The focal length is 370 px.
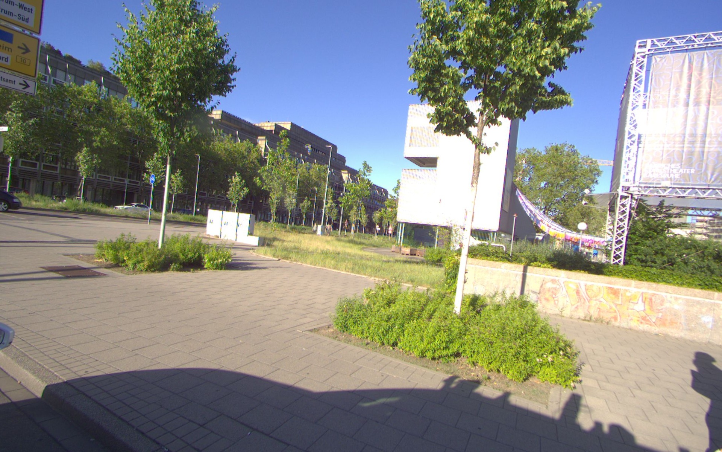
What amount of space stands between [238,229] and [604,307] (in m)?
16.2

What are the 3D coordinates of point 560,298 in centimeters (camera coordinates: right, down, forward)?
(424, 130, 797)

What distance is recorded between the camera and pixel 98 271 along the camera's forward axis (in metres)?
7.22

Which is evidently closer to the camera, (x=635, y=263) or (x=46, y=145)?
(x=635, y=263)

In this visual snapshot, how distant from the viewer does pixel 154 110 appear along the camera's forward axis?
8270mm

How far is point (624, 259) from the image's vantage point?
42.2ft

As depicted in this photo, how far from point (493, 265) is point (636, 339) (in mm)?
2979

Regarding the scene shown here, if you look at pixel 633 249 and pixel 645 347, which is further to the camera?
pixel 633 249

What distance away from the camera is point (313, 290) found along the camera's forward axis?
7491mm

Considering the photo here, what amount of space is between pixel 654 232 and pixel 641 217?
67 centimetres

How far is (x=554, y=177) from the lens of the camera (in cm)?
6482

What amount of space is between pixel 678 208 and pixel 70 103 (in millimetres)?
74476

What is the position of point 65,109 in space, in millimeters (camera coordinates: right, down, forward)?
(-39009, -16064, 48784)

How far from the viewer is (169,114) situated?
8540mm

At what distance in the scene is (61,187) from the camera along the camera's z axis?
197ft

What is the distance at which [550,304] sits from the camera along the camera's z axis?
8032 mm

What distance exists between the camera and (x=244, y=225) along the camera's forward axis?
62.0 ft

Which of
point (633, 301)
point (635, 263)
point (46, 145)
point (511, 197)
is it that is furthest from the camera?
point (46, 145)

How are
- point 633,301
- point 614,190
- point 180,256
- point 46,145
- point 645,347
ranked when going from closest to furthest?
point 645,347
point 633,301
point 180,256
point 614,190
point 46,145

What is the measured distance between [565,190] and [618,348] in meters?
68.2

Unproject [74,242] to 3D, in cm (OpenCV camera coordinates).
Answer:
(-861, 18, 1108)

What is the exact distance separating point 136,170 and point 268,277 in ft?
235

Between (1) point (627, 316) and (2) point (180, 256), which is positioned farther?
(2) point (180, 256)
